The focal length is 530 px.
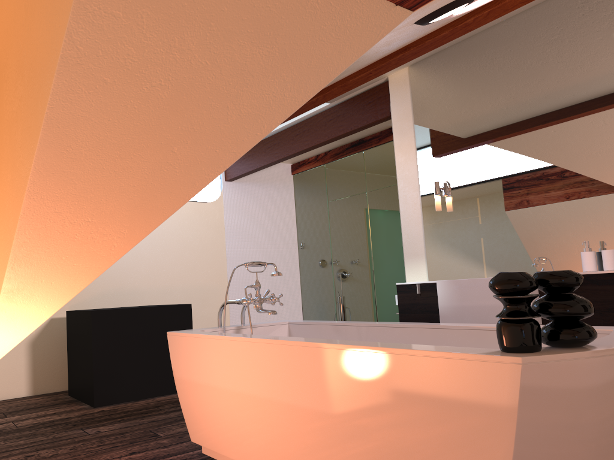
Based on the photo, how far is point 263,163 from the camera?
18.9 feet

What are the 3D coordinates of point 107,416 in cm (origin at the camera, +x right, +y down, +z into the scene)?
(-146, 121, 389)

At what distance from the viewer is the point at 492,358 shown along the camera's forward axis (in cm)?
132

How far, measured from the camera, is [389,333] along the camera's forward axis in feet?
8.37

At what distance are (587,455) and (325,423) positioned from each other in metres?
0.83

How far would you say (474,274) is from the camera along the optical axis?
3.62 metres

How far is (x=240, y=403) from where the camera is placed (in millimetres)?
2312

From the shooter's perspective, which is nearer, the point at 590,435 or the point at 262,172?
the point at 590,435

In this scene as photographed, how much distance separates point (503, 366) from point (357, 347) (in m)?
0.52

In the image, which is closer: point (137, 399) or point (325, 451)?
point (325, 451)

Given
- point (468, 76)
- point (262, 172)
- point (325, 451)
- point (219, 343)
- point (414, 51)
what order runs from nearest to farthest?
point (325, 451), point (219, 343), point (414, 51), point (468, 76), point (262, 172)

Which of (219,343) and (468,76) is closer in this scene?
(219,343)

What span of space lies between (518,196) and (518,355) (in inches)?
91.0

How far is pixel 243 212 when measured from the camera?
653cm

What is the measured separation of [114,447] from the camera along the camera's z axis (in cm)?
308

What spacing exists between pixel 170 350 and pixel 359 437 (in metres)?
1.46

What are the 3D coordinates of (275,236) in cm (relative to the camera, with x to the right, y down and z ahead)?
(-40, -19, 678)

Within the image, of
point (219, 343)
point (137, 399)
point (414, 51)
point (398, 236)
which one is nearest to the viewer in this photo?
point (219, 343)

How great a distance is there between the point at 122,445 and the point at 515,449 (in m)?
2.50

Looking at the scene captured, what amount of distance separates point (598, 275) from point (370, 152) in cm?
358

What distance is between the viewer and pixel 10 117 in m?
1.63

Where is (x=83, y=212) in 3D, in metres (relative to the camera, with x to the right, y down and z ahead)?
(-0.67, -0.11, 1.59)

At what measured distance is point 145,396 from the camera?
4.47 m
